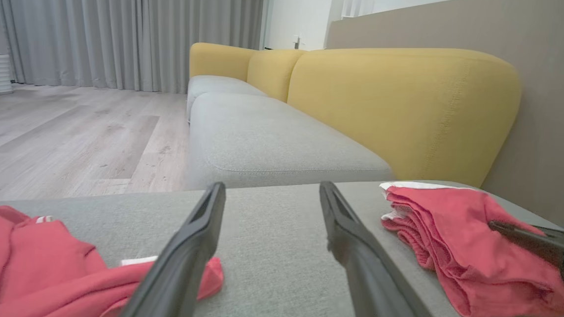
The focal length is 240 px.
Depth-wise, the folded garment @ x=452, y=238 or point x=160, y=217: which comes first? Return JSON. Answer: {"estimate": "folded garment @ x=452, y=238"}
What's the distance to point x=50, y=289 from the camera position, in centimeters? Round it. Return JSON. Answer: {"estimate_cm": 13}
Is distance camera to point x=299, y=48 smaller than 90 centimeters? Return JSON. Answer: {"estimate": false}
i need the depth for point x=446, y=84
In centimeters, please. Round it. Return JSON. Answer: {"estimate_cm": 65}
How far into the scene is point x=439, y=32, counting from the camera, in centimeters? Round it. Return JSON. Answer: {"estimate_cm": 100}
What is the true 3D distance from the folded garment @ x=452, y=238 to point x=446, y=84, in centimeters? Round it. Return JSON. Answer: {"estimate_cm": 56}
